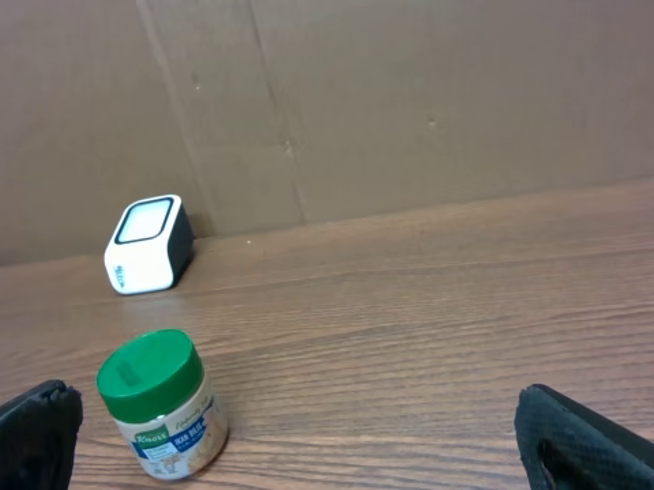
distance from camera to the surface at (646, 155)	55.1 cm
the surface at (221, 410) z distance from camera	30.9 cm
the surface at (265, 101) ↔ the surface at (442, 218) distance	27.9 cm
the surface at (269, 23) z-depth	53.6 cm
